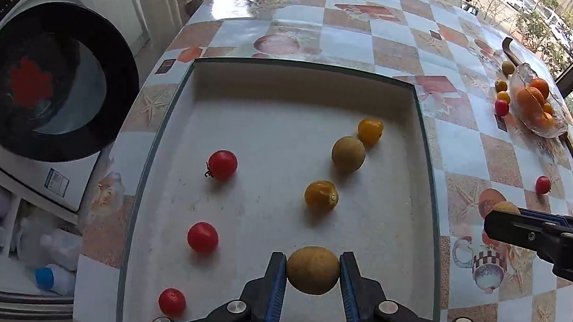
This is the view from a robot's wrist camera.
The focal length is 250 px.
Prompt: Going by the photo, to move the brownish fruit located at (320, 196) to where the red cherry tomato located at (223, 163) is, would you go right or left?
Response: left

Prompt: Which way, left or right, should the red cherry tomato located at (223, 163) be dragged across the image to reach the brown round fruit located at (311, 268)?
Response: right

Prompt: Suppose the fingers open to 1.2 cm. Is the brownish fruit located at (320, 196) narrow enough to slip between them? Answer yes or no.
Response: no

